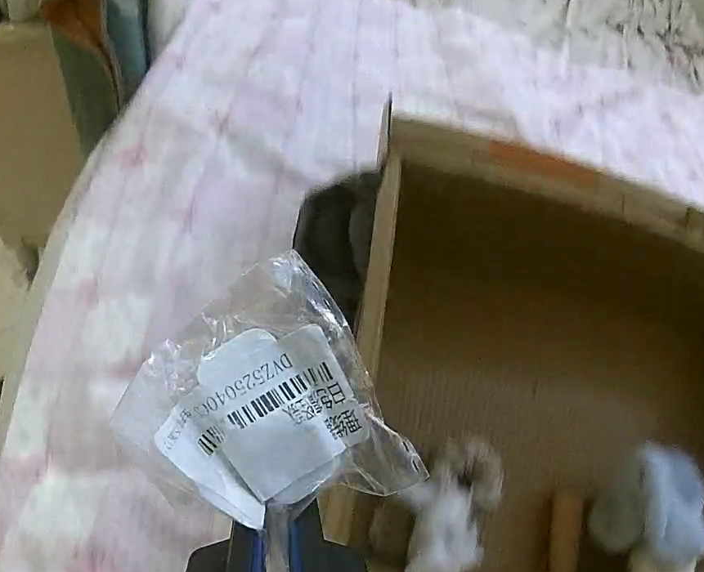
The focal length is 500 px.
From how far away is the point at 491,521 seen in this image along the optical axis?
0.855ft

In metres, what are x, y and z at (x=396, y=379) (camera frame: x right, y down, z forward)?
(0.027, 0.054, 0.290)

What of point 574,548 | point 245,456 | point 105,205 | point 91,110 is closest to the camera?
point 245,456

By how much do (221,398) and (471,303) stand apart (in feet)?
0.756

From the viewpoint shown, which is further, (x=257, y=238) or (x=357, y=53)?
(x=357, y=53)

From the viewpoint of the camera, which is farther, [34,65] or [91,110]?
[34,65]

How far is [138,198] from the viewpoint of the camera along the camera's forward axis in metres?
0.383

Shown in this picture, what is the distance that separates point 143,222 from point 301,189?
138mm

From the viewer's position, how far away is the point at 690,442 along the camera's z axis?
0.290 meters

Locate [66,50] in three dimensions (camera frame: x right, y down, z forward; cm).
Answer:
(-26.7, -24.9, 40.5)

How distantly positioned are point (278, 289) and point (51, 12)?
1.408 ft

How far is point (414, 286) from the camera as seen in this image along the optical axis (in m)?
0.310

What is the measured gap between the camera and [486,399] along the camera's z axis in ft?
0.952

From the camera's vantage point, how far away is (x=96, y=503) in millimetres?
232

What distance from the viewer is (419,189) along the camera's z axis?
0.236 meters

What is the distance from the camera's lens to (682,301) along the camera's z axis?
28.3 centimetres

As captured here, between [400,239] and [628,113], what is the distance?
642mm

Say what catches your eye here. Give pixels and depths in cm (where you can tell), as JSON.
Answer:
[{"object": "crumpled clear plastic bag", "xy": [272, 413]}, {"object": "small brown cylinder", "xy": [567, 535], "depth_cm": 25.6}, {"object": "cardboard box", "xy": [591, 200], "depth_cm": 22.2}, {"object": "pink patterned cover", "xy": [199, 143], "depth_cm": 41.9}]
